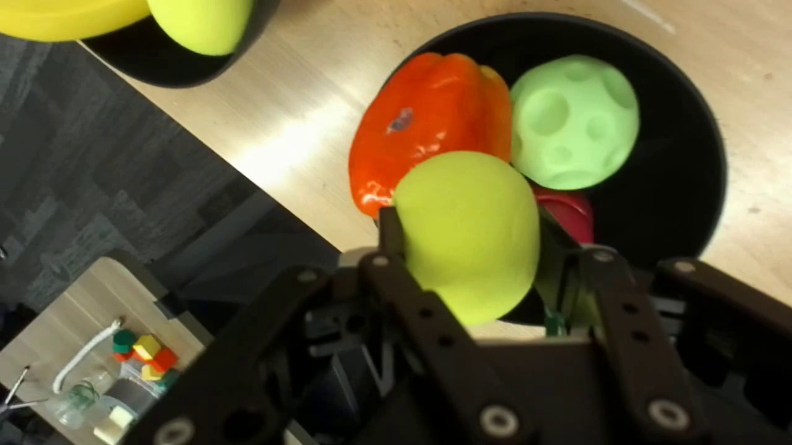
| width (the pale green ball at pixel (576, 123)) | 53 mm |
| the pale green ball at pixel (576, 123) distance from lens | 189 mm |
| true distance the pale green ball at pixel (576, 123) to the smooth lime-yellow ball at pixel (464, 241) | 86 mm |
